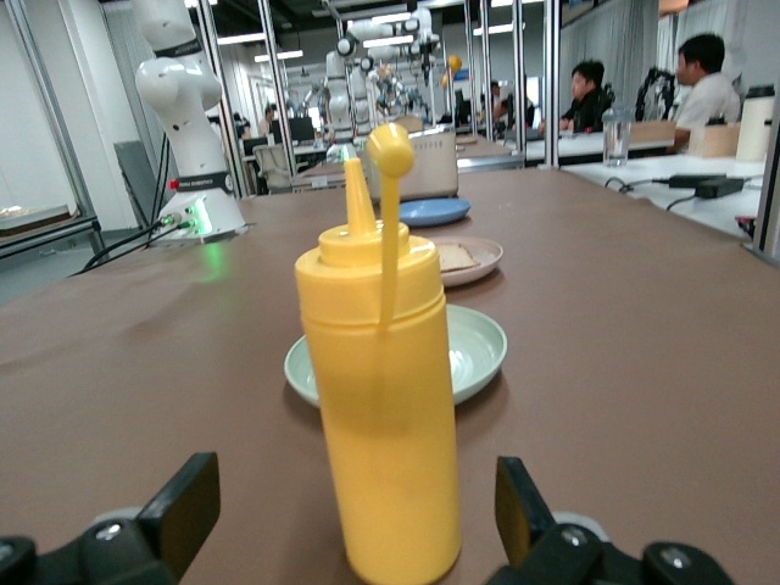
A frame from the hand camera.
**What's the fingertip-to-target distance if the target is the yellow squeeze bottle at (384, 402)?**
0.030 meters

